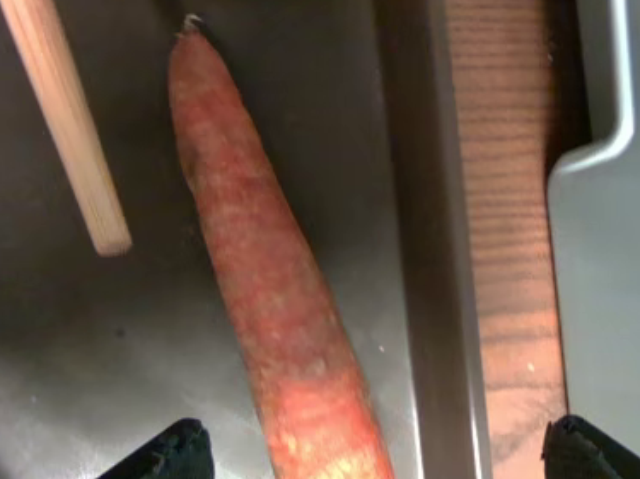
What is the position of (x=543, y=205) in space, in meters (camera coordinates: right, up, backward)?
(0.071, 0.011, -0.170)

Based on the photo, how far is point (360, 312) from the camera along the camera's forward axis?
0.15m

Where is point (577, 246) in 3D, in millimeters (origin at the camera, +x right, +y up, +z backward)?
(77, -2, -159)

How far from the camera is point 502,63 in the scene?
0.17 metres

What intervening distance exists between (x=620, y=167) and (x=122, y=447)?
0.15 m

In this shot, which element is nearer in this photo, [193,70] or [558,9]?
[193,70]

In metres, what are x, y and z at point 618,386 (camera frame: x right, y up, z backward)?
(0.085, -0.042, -0.149)

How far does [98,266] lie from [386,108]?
8.5 centimetres

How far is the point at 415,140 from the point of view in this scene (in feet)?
0.49

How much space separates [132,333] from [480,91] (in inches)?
4.67

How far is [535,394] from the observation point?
169mm

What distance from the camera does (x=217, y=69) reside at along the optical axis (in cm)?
13.3

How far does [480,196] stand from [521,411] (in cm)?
6.9

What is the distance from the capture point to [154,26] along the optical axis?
5.56 inches

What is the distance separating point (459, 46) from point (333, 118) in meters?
0.05

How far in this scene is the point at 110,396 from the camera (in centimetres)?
13.7

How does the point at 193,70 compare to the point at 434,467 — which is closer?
the point at 193,70

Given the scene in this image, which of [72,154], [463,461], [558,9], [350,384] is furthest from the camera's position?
[558,9]

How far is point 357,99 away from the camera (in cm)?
15.3

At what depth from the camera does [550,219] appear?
17.0cm

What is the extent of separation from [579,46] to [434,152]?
0.07 m

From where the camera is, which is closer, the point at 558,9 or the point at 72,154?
the point at 72,154

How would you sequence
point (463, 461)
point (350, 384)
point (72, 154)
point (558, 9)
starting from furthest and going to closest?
point (558, 9) > point (463, 461) > point (350, 384) > point (72, 154)
